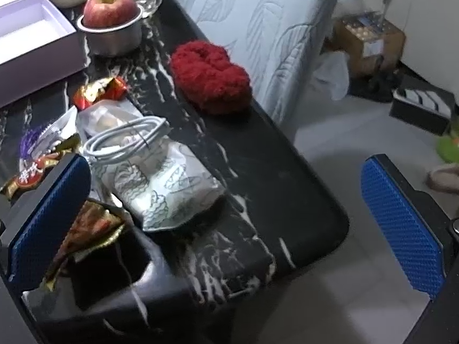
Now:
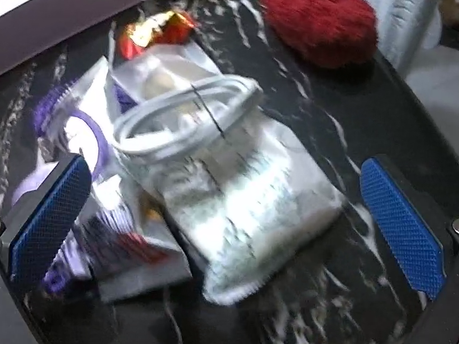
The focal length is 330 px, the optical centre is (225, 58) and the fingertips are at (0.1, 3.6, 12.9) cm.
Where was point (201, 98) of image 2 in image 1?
[134, 129]
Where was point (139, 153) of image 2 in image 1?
[101, 156]
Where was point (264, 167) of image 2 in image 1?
[172, 164]
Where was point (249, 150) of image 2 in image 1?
[163, 157]
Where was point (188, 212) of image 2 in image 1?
[130, 192]
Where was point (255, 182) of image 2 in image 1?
[167, 172]
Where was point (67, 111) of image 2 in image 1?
[49, 140]
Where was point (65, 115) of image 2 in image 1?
[48, 142]
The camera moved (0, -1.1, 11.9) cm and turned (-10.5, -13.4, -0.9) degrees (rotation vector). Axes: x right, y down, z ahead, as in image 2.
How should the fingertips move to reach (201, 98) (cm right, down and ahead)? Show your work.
In image 1: (134, 129)
Lens distortion: too large to triangulate
Depth ≈ 15.1 cm
Right of the camera = (x - centre x) × depth / focal length = (201 - 225) × 15.1 / 330 = -1.1 cm
Down from the camera = (y - centre y) × depth / focal length = (98 - 58) × 15.1 / 330 = 1.8 cm
Offset = (right, down, depth) - fingertips = (-1.1, 1.8, 15.1) - (0.1, 3.6, 12.9) = (-1.2, -1.8, 2.2) cm
If I closed now, would that point be between the fingertips? no
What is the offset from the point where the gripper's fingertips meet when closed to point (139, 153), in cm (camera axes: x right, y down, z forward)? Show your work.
In image 1: (101, 156)
Lens distortion: too large to triangulate
Depth ≈ 12.7 cm
Right of the camera ≈ -3.5 cm
Down from the camera ≈ 3.9 cm
Offset = (right, down, depth) - fingertips = (-3.5, 3.9, 12.7) - (0.1, 3.6, 12.9) = (-3.6, 0.3, -0.2) cm
If I closed now, would that point be between the fingertips? maybe
